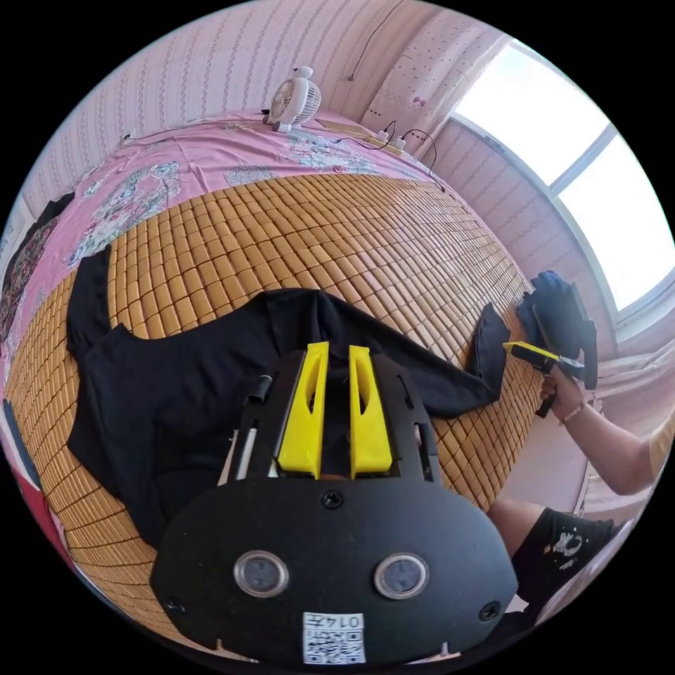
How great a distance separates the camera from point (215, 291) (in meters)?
0.301

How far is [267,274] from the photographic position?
0.341m

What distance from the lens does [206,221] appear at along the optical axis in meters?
0.334

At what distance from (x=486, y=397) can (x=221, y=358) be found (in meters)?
0.567

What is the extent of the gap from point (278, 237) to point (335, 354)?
0.918 feet

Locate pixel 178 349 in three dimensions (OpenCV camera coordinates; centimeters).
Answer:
(-25.1, 0.9, 24.7)

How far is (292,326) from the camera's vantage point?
309mm

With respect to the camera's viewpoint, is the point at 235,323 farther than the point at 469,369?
No

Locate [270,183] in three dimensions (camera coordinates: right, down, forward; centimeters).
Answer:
(-19.8, -45.8, 43.1)

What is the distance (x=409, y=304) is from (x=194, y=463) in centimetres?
49.4

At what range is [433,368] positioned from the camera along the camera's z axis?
369 millimetres

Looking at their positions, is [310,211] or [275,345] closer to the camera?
[275,345]

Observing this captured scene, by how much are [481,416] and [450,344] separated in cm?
20.1

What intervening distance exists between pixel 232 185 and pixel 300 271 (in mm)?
375

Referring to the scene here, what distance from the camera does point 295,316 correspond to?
1.024 feet

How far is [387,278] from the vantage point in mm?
427

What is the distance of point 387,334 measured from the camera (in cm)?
35.1

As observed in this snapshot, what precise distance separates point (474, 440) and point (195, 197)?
0.924 m

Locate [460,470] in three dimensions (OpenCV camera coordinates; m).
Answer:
(0.265, 0.276, 0.330)

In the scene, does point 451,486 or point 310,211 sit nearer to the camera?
point 451,486

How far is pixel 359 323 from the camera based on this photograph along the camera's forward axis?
34.3 centimetres
